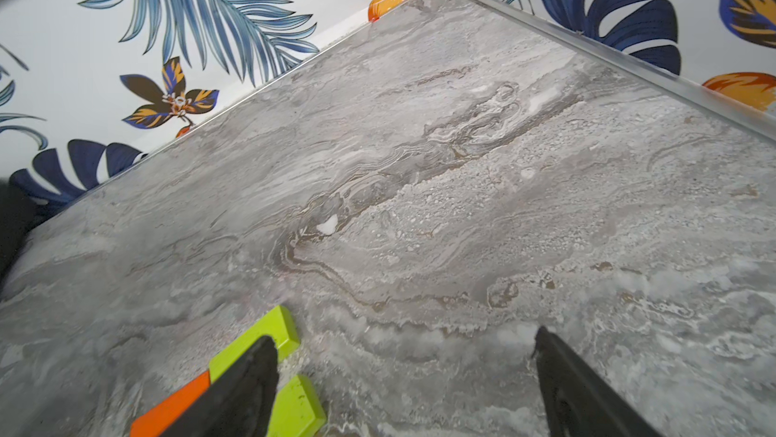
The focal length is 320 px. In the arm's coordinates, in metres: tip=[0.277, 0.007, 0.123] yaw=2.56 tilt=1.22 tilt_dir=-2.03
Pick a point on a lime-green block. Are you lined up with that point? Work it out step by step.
Lime-green block: pixel (274, 325)
Where the gripper would land if it went straight down: (477, 412)
Gap right in the picture: about -0.139 m
Gap up in the picture: about 0.052 m
Picture right, in the arm's axes = (cos(yaw), sin(yaw)) = (cos(2.56), sin(2.56)) = (-0.836, 0.549)
Picture up, in the arm's axes = (-sin(yaw), cos(yaw)) = (-0.549, -0.836)
Move = gap right * picture right + gap up * picture up = -0.139 * (-0.836, 0.549) + 0.052 * (-0.549, -0.836) = (0.088, -0.120) m
New position = tip + move = (0.277, 0.007) + (0.088, -0.120) = (0.365, -0.113) m
Distance to move = sqrt(0.088^2 + (-0.120)^2) = 0.149 m
Lined up (within 0.02 m)? 0.149 >= 0.02, so no
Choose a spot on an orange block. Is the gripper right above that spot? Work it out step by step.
Orange block: pixel (156, 421)
Where the gripper would land if it went straight down: (477, 412)
Gap right in the picture: about -0.219 m
Gap up in the picture: about 0.000 m
Picture right, in the arm's axes = (cos(yaw), sin(yaw)) = (cos(2.56), sin(2.56)) = (-0.836, 0.549)
Picture up, in the arm's axes = (-sin(yaw), cos(yaw)) = (-0.549, -0.836)
Move = gap right * picture right + gap up * picture up = -0.219 * (-0.836, 0.549) + 0.000 * (-0.549, -0.836) = (0.183, -0.120) m
New position = tip + move = (0.277, 0.007) + (0.183, -0.120) = (0.460, -0.113) m
Distance to move = sqrt(0.183^2 + (-0.120)^2) = 0.219 m
Lined up (within 0.02 m)? 0.219 >= 0.02, so no
